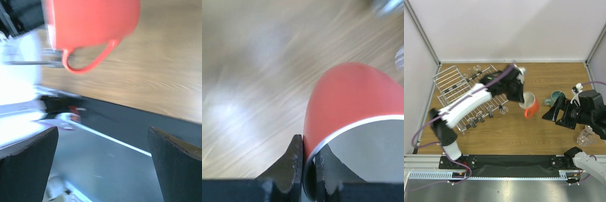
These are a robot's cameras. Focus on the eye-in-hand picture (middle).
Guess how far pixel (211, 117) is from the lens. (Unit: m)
0.357 metres.

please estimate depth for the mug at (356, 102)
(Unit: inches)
4.6 inches.

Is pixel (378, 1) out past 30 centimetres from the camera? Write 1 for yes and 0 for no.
1

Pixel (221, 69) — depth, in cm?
35.0 centimetres.

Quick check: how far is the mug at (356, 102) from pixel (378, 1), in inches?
14.5 inches.

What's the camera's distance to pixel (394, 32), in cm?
47.4 centimetres.

